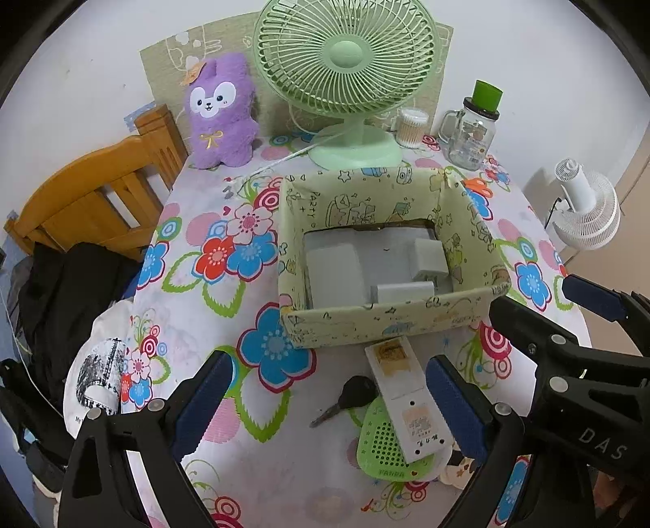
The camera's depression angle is 57°.
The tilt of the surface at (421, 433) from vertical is 73°.
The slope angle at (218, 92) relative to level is 54°.
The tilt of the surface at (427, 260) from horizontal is 2°.
